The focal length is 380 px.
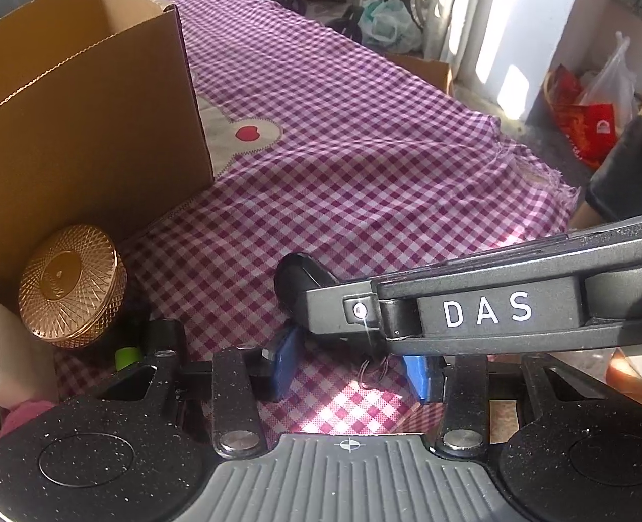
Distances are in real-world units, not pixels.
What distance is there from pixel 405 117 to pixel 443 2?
3.126 feet

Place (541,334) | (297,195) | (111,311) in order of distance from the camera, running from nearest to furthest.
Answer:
(541,334) → (111,311) → (297,195)

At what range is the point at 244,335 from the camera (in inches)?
6.50

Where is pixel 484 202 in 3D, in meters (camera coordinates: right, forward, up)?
(0.094, 0.203, 0.033)

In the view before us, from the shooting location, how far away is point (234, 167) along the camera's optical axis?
218 mm

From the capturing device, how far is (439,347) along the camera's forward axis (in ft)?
0.251

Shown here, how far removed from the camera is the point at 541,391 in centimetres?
7.1

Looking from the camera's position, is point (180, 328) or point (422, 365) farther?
point (180, 328)

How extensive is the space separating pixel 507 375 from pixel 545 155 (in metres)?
1.025

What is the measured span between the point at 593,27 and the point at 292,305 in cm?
128.8

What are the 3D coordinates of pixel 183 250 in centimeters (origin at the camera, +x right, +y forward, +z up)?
(-7.1, 18.5, 0.5)

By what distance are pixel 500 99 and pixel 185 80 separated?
42.33 inches

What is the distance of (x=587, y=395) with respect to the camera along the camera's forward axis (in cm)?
6.7

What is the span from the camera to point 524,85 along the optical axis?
86.2 cm

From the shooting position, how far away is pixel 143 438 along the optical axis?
0.060m

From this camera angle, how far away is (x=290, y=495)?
0.167 feet

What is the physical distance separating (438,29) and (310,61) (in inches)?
36.71

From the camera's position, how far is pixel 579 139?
0.792 meters

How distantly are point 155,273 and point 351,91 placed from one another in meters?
0.185

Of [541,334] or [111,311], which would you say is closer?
[541,334]

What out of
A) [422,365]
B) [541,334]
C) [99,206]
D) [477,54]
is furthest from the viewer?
[477,54]

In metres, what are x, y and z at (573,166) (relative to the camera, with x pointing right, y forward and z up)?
(0.692, 0.851, 0.257)
